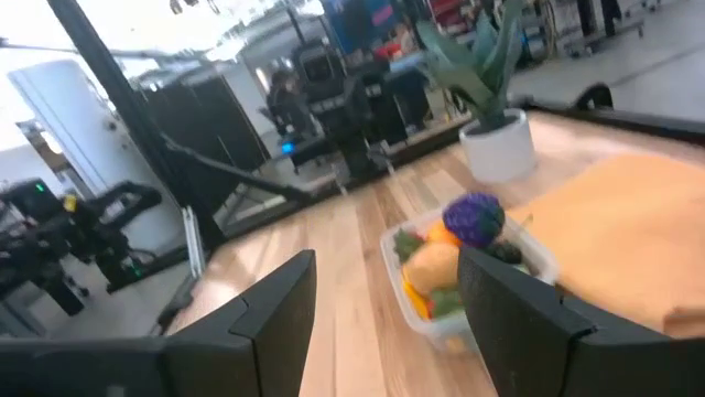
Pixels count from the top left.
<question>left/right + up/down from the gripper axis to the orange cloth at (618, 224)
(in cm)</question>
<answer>Move 20.9 cm to the right and 6.6 cm down.</answer>
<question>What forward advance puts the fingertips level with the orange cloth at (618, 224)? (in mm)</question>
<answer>Estimated 174 mm.</answer>
